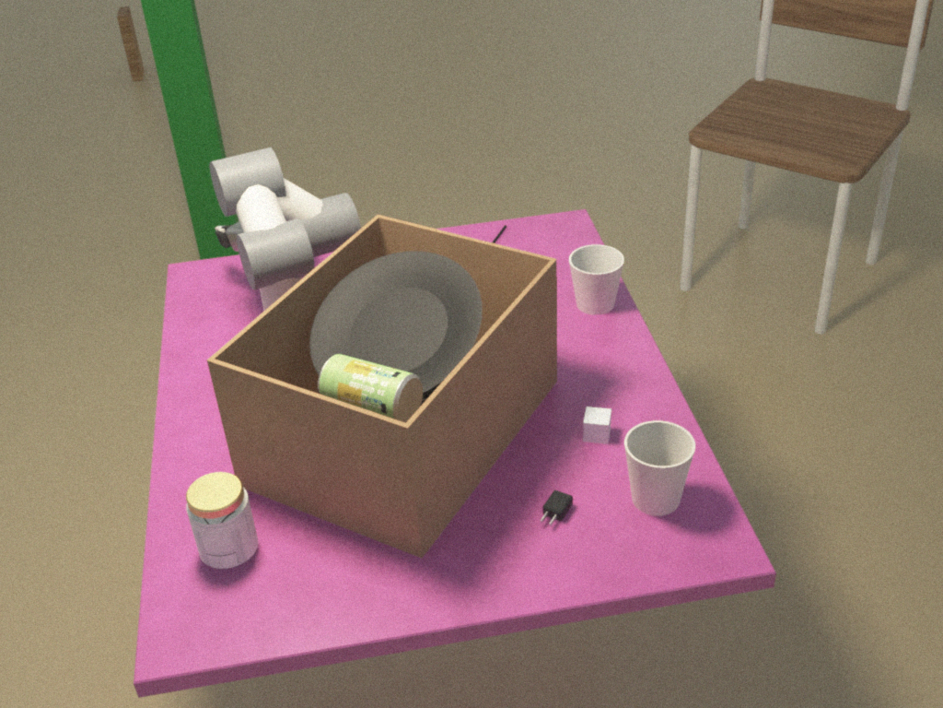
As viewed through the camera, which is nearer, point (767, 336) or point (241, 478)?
point (241, 478)

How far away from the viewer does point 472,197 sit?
11.443 ft

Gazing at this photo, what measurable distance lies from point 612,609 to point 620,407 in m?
0.366

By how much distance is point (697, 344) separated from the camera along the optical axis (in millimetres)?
2827

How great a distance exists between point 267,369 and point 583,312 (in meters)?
0.566

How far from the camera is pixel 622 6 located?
474.5cm

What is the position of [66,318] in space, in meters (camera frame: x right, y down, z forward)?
(-1.116, -0.098, 3.060)

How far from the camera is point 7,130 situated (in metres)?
4.053

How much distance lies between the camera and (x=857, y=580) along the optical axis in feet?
7.188

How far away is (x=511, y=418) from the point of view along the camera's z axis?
156.4 cm

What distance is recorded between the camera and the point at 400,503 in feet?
4.509

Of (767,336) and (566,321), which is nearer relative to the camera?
(566,321)

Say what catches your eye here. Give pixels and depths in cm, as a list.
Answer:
- cup (662, 450): 147.4 cm

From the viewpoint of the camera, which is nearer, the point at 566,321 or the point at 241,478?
the point at 241,478

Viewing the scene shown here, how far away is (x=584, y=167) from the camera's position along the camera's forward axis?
3.612 metres

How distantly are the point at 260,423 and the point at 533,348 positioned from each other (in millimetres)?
398

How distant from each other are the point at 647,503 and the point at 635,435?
90 millimetres

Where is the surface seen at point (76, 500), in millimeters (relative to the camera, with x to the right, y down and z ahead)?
(-882, 326, 2482)
